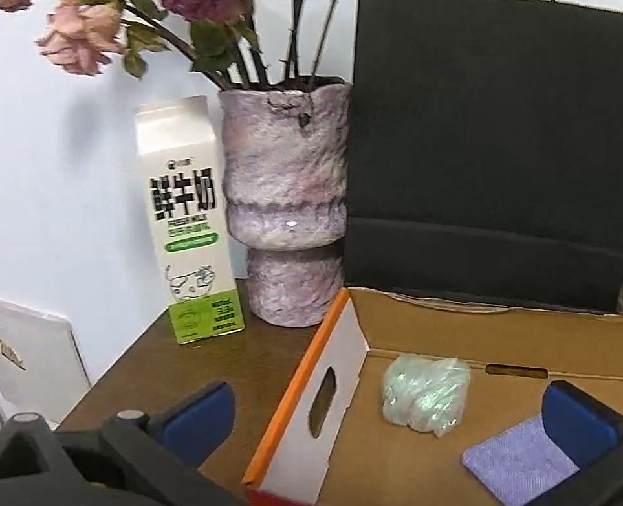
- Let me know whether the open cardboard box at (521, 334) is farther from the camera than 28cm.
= yes
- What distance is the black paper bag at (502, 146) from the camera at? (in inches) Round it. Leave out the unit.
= 14
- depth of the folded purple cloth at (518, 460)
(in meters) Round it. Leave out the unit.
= 0.31
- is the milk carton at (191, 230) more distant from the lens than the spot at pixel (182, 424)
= yes
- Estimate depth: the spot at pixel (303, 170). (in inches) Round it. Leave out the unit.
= 16
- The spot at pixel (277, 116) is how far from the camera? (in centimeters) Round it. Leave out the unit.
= 40
